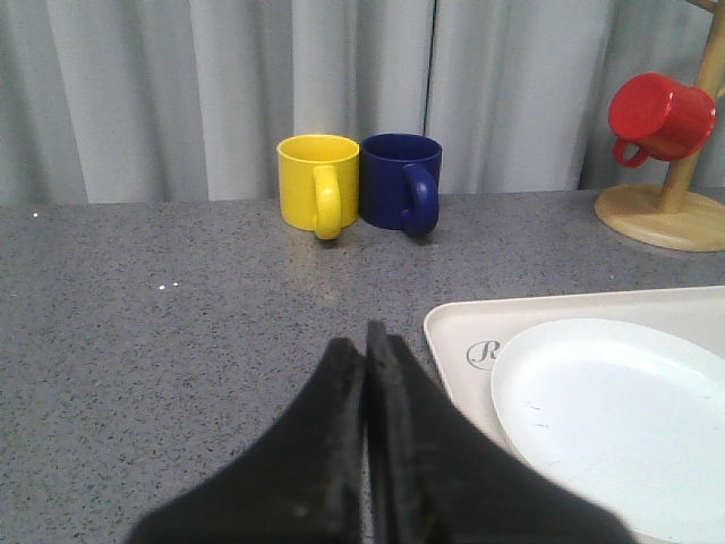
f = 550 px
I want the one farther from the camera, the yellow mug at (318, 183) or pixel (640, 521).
The yellow mug at (318, 183)
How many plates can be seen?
Just one.
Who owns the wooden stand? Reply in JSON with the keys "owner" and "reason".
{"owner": null, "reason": "The photo can't show who owns the stand."}
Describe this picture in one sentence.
A gripper reaches over a speckled grey counter with a yellow mug and a dark blue mug side by side, a red mug hanging on a wooden stand, and a white plate on a cream tray.
